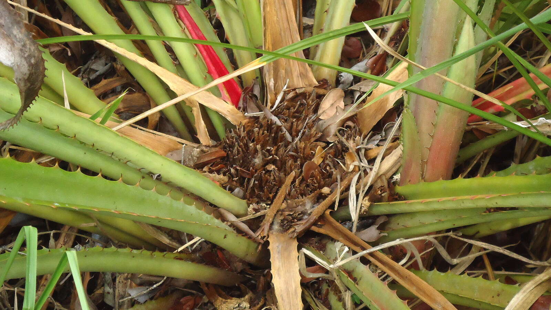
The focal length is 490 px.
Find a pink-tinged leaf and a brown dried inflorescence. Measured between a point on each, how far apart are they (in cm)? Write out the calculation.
Pink-tinged leaf: pixel (211, 58), depth ≈ 47.5 cm
Brown dried inflorescence: pixel (283, 155), depth ≈ 43.7 cm
Offset across the image ≈ 11.8 cm
Depth offset = 47.5 − 43.7 = 3.8 cm
Total distance = √(offset across the image² + depth offset²) = √(11.8² + 3.8²) = 12.4 cm
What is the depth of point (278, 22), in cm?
45.6
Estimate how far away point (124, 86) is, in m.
0.545
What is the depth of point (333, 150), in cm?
45.0
